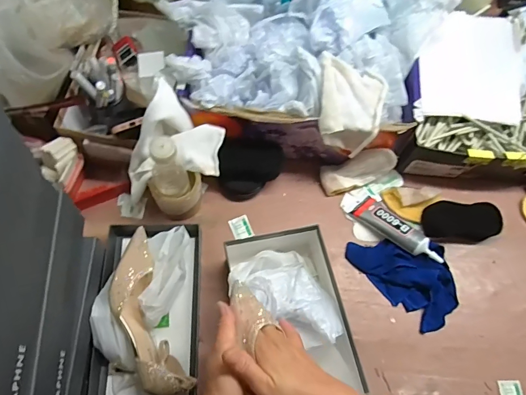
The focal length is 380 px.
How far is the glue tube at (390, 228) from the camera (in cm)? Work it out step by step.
Opposite edges: (356, 205), (444, 261)
Actual size ≈ 18.8 cm
Apparent size = √((444 - 356)² + (261 - 205)²) = 104 px
Distance = focal length · actual size / apparent size = 380 · 18.8 / 104 = 68.7 cm
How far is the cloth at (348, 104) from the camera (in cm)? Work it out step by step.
Opposite edges: (351, 65), (349, 157)
Actual size ≈ 15.4 cm
Apparent size = √((351 - 349)² + (157 - 65)²) = 92 px
Distance = focal length · actual size / apparent size = 380 · 15.4 / 92 = 63.6 cm
